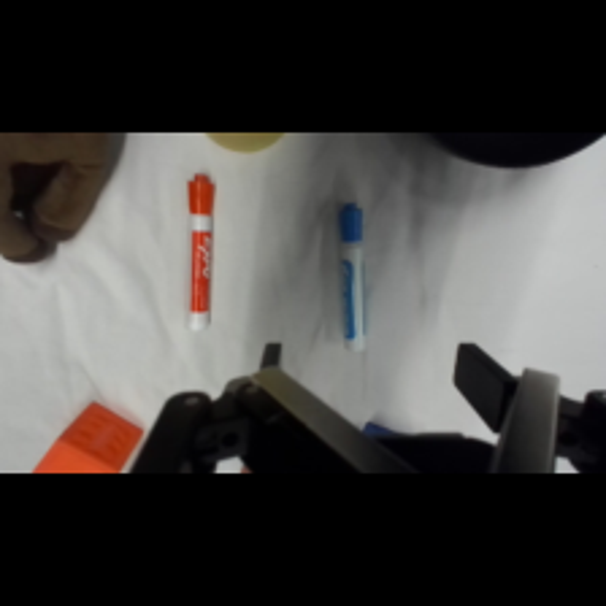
**Find the blue pen. Give the pixel, then the depth in centimetres.**
x=353, y=274, 26.2cm

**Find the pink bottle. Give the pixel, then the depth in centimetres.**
no pink bottle in view

**What's the distance to the surface at x=9, y=420 from the camera position?**
~29.8cm

**Estimate how far the red pen at x=201, y=250 lies from the surface at x=36, y=166 in the physical scene.**
~11.6cm

